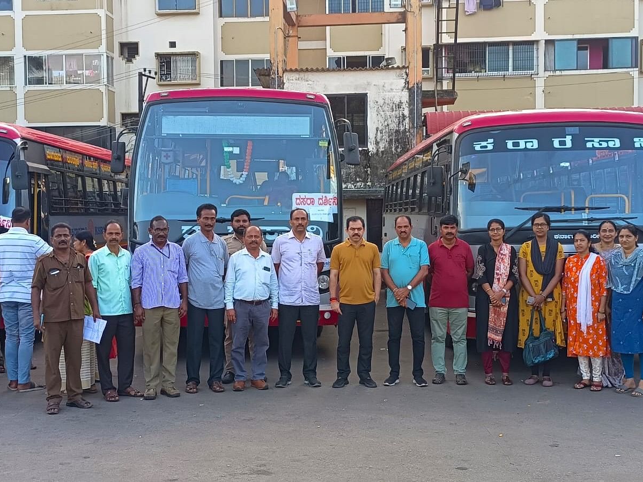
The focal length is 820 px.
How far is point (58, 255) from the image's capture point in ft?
24.1

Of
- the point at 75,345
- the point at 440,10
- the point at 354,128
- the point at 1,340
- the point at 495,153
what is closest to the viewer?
the point at 75,345

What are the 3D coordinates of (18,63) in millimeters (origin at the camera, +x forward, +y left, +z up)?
(34362, 12612, 7390)

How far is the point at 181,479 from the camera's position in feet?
17.5

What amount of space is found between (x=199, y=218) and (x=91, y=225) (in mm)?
6387

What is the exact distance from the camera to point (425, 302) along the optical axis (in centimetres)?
849

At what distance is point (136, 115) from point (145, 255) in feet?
96.7

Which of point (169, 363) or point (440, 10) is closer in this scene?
point (169, 363)

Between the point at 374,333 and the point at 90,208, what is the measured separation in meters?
5.29

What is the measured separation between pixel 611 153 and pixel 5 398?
22.0 ft

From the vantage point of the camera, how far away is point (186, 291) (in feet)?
26.4

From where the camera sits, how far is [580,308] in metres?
8.01

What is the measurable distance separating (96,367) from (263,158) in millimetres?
2962

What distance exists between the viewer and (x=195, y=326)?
8122mm

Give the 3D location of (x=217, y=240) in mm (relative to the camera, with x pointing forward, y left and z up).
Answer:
(8293, 1041, 5)

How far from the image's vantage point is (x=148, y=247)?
7.76m

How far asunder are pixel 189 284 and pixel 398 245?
2135 mm

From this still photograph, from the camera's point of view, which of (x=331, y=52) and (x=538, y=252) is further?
(x=331, y=52)

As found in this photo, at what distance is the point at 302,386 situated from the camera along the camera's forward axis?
8.38 m

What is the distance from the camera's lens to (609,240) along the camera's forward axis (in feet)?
26.5

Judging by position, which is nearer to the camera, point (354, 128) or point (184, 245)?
point (184, 245)

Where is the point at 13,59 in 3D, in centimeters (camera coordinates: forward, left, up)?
(3443, 1286, 758)

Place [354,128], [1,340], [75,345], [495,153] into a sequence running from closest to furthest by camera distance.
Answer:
1. [75,345]
2. [495,153]
3. [1,340]
4. [354,128]
